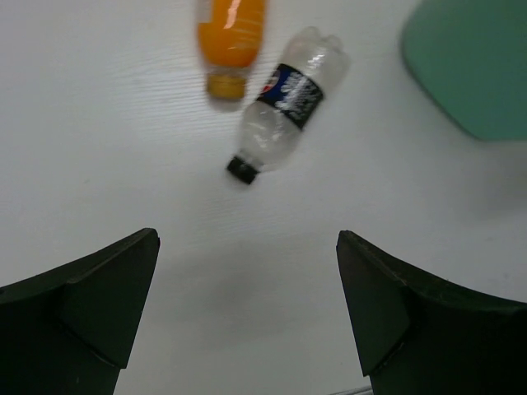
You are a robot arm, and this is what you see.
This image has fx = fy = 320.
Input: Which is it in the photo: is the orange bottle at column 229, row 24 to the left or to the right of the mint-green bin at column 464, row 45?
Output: Left
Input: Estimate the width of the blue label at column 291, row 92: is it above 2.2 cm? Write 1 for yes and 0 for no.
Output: 1
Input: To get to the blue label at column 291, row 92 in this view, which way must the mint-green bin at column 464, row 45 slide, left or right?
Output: Left
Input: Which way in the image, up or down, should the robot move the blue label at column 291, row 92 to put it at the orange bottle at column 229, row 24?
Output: Up
